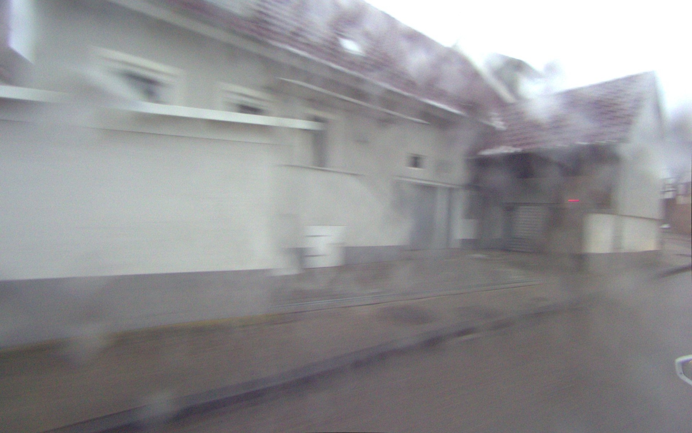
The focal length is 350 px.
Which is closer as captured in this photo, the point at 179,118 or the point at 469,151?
the point at 179,118

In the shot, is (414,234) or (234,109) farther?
(414,234)

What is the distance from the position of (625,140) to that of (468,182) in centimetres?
493

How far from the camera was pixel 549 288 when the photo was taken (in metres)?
7.25

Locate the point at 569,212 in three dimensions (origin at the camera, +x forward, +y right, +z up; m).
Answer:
(14.30, 8.90, 0.25)

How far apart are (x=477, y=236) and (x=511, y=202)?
3112 millimetres

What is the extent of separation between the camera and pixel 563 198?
1289cm

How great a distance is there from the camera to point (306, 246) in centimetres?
774

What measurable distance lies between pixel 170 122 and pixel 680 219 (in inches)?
1906

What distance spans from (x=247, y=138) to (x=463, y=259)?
7276 mm

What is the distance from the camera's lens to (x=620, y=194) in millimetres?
10325

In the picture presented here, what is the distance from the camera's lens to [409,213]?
1194 centimetres

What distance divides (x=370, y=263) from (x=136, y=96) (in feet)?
19.2

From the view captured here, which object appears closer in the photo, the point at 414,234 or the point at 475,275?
the point at 475,275

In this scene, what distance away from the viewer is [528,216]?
13.8 meters

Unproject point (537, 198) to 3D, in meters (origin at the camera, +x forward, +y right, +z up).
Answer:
(13.59, 7.22, 0.76)

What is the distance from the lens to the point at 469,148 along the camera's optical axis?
515 inches

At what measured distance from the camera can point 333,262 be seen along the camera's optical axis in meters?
8.12

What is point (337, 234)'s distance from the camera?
326 inches

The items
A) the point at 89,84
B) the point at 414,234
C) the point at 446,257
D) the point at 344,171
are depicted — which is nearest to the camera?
the point at 89,84

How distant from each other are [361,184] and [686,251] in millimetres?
16828

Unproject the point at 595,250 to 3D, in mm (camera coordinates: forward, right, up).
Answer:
(9846, 6866, -832)

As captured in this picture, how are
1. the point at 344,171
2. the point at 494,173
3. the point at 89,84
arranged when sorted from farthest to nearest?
the point at 494,173 → the point at 344,171 → the point at 89,84
